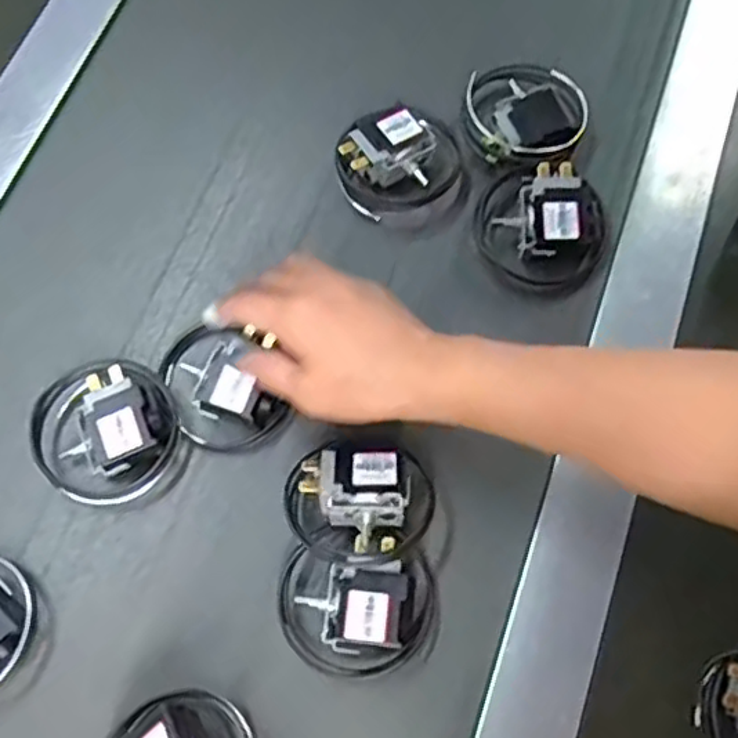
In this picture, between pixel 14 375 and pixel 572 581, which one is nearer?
pixel 572 581

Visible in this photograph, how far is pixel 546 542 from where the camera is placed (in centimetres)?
42.4

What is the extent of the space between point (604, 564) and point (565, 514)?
0.105ft

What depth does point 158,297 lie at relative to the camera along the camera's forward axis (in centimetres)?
49.9

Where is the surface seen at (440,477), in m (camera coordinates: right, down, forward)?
(0.040, 0.062, 0.445)

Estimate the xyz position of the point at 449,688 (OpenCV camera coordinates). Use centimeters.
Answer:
(4.3, 17.0, 41.5)

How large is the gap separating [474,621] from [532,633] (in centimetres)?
3.1

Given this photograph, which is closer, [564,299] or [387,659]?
[387,659]

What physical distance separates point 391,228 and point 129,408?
201 millimetres

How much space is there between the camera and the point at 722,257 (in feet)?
1.603

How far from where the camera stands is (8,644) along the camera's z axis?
40.8 cm

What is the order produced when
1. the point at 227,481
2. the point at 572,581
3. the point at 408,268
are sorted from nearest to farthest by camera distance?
1. the point at 572,581
2. the point at 227,481
3. the point at 408,268

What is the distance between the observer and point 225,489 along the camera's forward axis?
0.458 m

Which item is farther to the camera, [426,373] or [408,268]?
[408,268]

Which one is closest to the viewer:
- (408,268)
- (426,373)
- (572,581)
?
(426,373)

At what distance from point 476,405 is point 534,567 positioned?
11.2 centimetres

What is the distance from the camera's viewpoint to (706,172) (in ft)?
1.671

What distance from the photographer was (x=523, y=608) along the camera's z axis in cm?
41.6

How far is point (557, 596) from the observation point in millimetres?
413

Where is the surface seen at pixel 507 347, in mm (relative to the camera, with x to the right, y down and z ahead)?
(65, -10, 365)

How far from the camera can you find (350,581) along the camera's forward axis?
16.05 inches

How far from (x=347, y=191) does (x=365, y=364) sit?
0.173 meters

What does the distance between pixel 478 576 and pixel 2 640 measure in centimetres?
25.2
